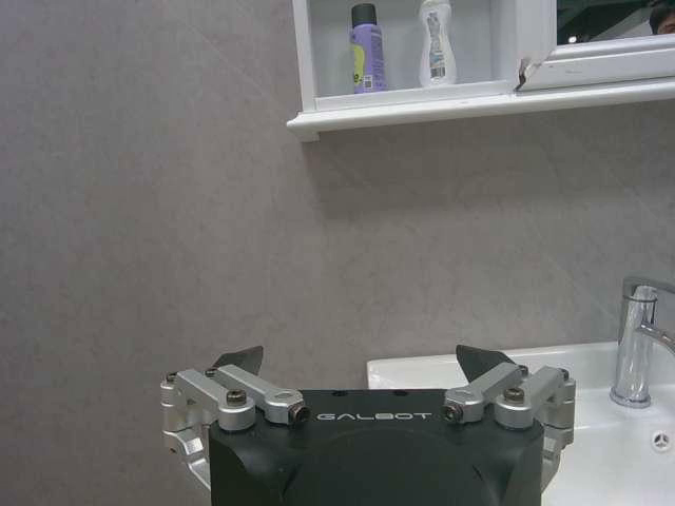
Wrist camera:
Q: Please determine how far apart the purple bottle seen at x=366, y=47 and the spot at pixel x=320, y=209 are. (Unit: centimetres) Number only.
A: 24.1
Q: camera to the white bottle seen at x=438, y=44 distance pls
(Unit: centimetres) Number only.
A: 54.6
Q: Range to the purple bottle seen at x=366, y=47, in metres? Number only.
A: 0.550
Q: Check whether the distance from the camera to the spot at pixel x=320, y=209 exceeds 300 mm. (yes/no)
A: Yes.
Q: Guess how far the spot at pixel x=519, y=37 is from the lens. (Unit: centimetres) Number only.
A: 50.8
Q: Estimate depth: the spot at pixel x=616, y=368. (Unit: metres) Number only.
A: 0.626
